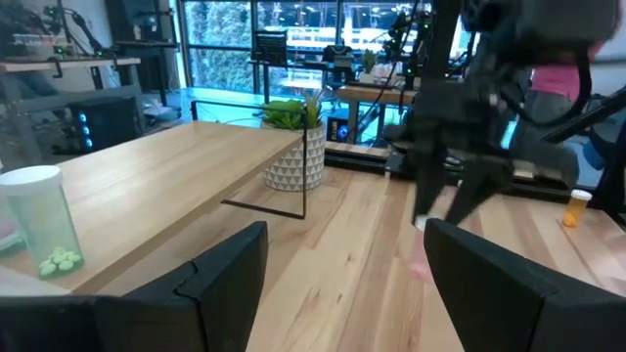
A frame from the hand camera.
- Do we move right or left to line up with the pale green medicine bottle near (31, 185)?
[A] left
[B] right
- A
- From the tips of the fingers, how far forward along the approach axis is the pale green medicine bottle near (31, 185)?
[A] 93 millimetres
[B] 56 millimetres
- B
